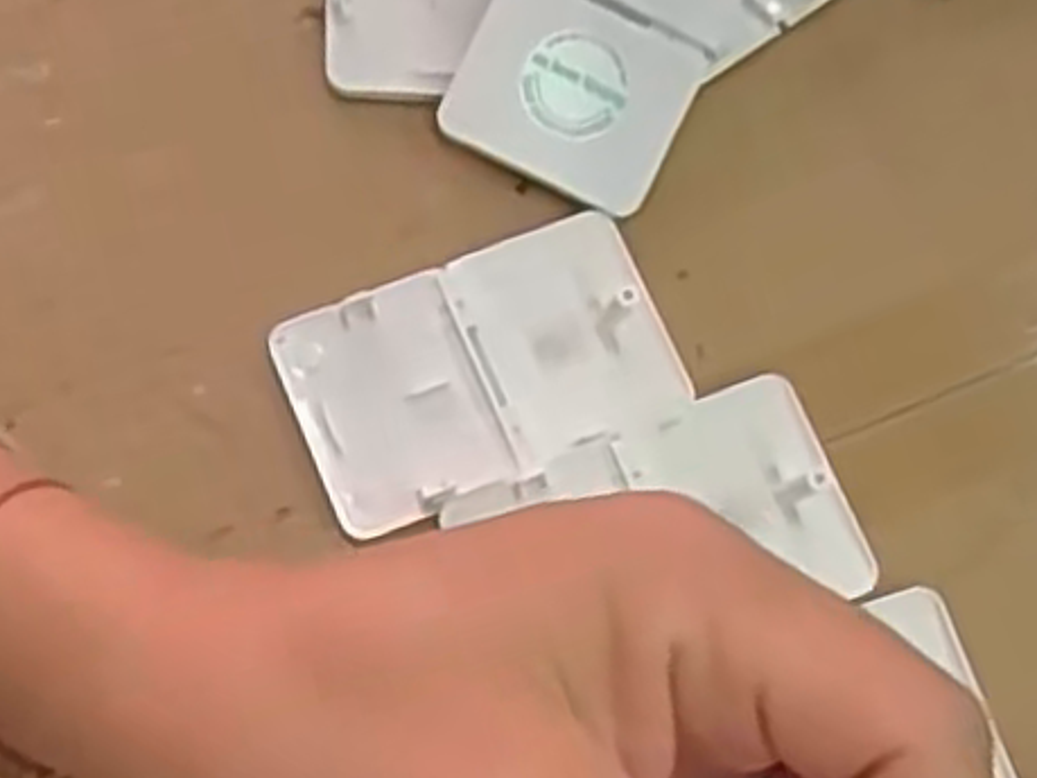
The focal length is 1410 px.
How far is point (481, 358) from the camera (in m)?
0.309
